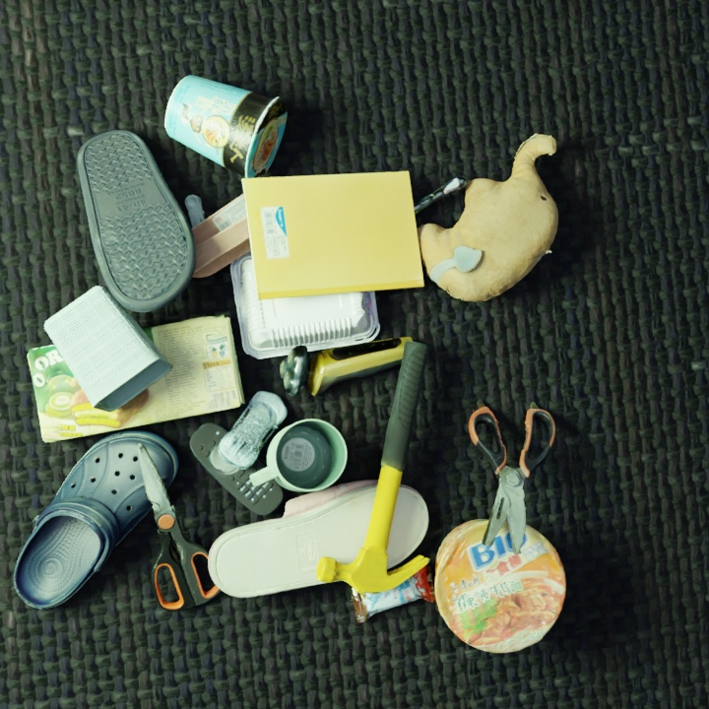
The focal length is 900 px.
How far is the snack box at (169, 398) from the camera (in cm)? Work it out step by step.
Edges: (34, 397), (237, 359)
Actual size parallel to the image plane ≈ 24.8 cm
Size in pixels = √((237 - 34)² + (397 - 359)²) = 207 px
Distance = focal length × actual size / size in pixels = 900 × 24.8 / 207 = 107.8 cm
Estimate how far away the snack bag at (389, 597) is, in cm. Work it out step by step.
Edges: (353, 607), (431, 584)
Actual size parallel to the image plane ≈ 10.1 cm
Size in pixels = √((431 - 353)² + (607 - 584)²) = 81 px
Distance = focal length × actual size / size in pixels = 900 × 10.1 / 81 = 112.2 cm
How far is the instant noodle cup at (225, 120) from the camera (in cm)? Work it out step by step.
Edges: (165, 113), (281, 143)
Actual size parallel to the image plane ≈ 14.4 cm
Size in pixels = √((281 - 165)² + (143 - 113)²) = 120 px
Distance = focal length × actual size / size in pixels = 900 × 14.4 / 120 = 108.0 cm
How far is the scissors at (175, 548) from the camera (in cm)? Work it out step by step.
Edges: (140, 444), (191, 606)
Actual size parallel to the image plane ≈ 20.0 cm
Size in pixels = √((191 - 140)² + (606 - 444)²) = 170 px
Distance = focal length × actual size / size in pixels = 900 × 20.0 / 170 = 105.9 cm
